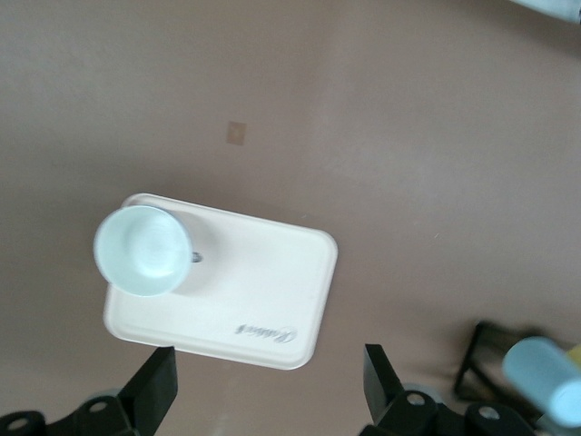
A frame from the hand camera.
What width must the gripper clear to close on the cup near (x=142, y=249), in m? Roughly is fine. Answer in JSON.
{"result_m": 0.12}

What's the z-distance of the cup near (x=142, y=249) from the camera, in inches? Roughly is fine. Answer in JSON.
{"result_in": 19}

